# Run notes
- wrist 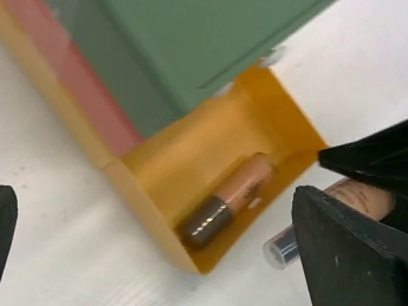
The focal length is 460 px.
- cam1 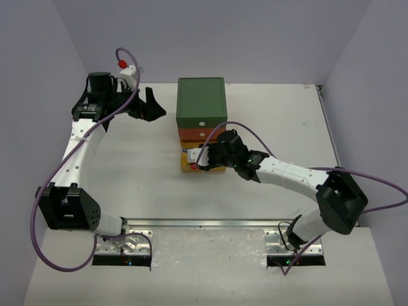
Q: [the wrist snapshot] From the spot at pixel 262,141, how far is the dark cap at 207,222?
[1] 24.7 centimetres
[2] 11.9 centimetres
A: 2
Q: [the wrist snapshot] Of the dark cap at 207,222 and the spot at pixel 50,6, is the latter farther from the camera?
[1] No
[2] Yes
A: 1
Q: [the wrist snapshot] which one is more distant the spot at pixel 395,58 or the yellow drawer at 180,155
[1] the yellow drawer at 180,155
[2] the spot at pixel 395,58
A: 2
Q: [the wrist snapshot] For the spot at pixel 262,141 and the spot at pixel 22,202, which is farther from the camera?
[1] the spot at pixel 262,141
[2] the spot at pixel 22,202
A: 1
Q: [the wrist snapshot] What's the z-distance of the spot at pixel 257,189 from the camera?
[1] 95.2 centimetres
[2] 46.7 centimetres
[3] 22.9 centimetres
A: 2
